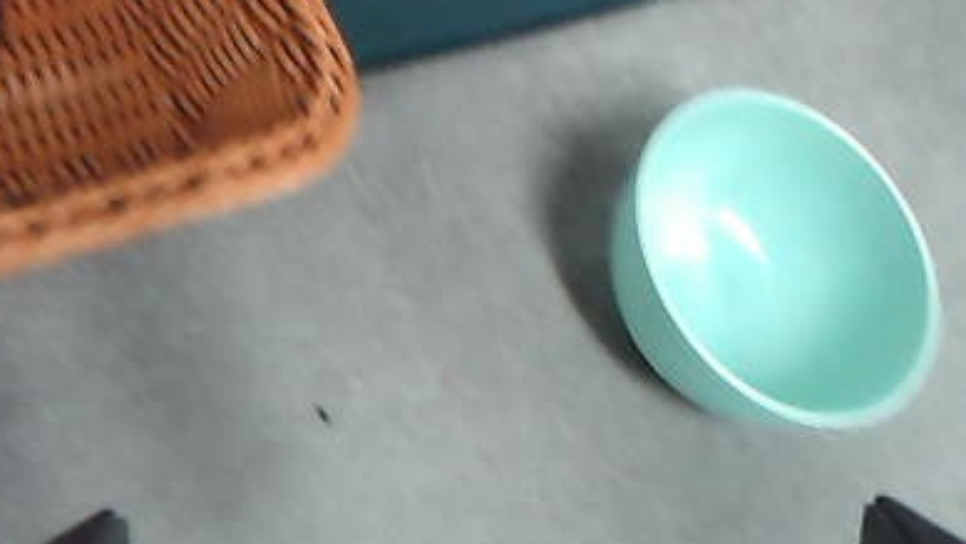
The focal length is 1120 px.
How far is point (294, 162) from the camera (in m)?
0.31
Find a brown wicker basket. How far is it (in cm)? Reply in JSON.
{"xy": [165, 83], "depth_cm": 35.7}
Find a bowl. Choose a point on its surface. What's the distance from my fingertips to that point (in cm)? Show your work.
Where the fingertips would meet: at (509, 536), depth ≈ 12.3 cm
Bowl: at (776, 289), depth ≈ 43.3 cm
Forward = object depth - fingertip depth = 43.3 - 12.3 = 31.0 cm
Right of the fingertips ≈ 10.5 cm
Down from the fingertips ≈ -2.0 cm
Straight-line distance = sqrt(forward^2 + right^2 + down^2) = sqrt(31.0^2 + 10.5^2 + (-2.0)^2) = 32.8 cm
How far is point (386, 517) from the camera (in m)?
0.34
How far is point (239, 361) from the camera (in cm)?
34.3
